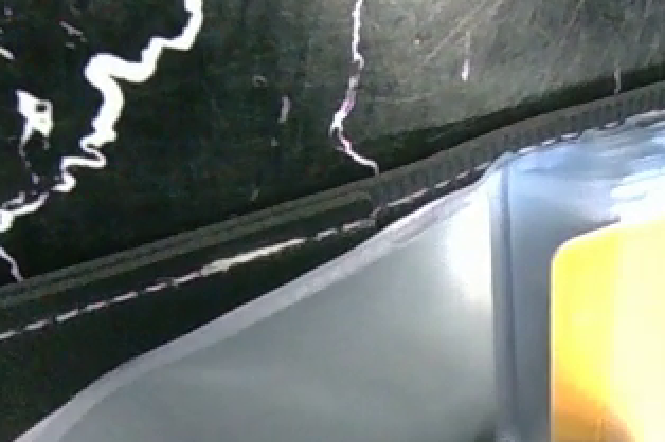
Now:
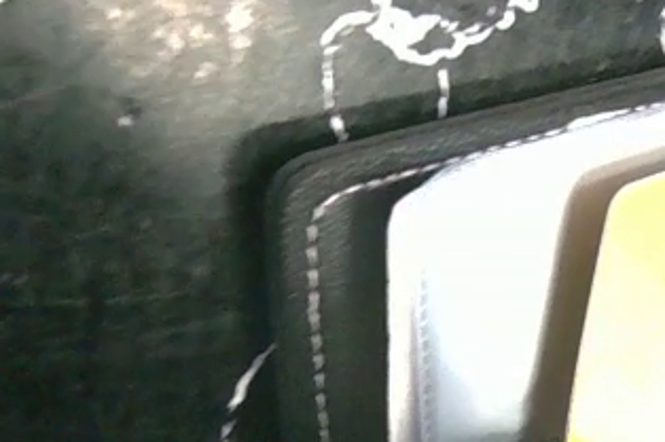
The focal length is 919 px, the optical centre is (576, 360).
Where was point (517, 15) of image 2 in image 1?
[80, 175]
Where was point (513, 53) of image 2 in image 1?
[98, 209]
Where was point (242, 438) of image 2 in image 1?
out of view
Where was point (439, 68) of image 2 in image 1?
out of view
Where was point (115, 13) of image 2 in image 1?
out of view
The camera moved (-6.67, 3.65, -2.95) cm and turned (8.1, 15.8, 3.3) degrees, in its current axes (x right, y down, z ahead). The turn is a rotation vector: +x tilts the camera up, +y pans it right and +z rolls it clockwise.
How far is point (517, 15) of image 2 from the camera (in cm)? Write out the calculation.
Same point in image 1: (80, 175)
Lens distortion: small
Corrected for the turn = (80, 175) rotated by (-8.1, -15.8, -3.3) degrees = (-311, 325)
Shift in x = -311 - 517 = -828 px
Pixels from centre = -311 - 576 = -887 px
Depth = (focal length × move right - pixels from centre × move ahead) / shift = (919 × (-6.67) - (-887) × (-2.95)) / (-828) = (-6129.73 - 2616.65) / (-828) = -8746.38 / (-828) = 10.6 cm
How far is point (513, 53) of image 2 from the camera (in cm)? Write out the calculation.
Same point in image 1: (98, 209)
Lens distortion: small
Corrected for the turn = (98, 209) rotated by (-8.1, -15.8, -3.3) degrees = (-286, 364)
Shift in x = -286 - 513 = -799 px
Pixels from centre = -286 - 576 = -862 px
Depth = (focal length × move right - pixels from centre × move ahead) / shift = (919 × (-6.67) - (-862) × (-2.95)) / (-799) = (-6129.73 - 2542.9) / (-799) = -8672.63 / (-799) = 10.9 cm
